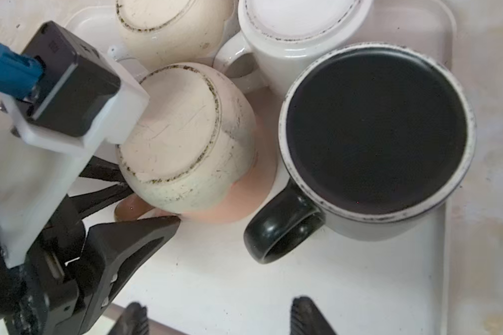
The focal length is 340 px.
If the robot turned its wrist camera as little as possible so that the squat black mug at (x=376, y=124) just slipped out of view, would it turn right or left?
Left.
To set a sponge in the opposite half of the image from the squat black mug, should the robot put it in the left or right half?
Left.
